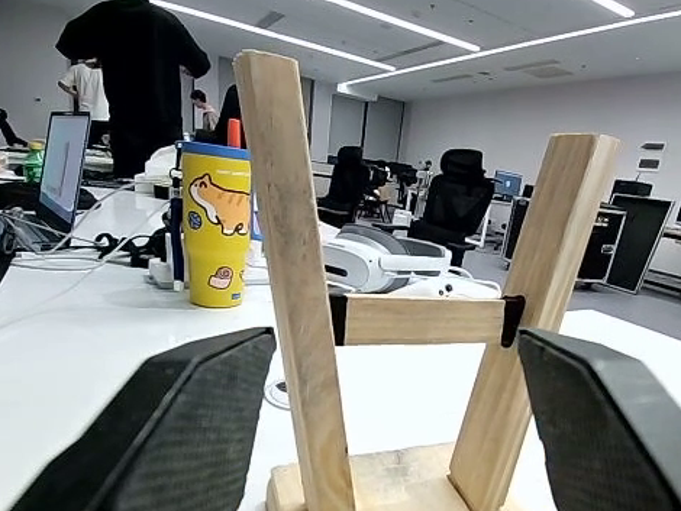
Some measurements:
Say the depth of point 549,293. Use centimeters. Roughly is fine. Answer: about 22 centimeters
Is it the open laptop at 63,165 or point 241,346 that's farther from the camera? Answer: the open laptop at 63,165
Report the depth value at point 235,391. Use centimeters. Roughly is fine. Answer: about 8 centimeters
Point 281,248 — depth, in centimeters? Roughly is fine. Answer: about 18 centimeters
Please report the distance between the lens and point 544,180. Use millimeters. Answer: about 237 millimeters
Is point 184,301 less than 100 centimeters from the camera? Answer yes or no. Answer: yes
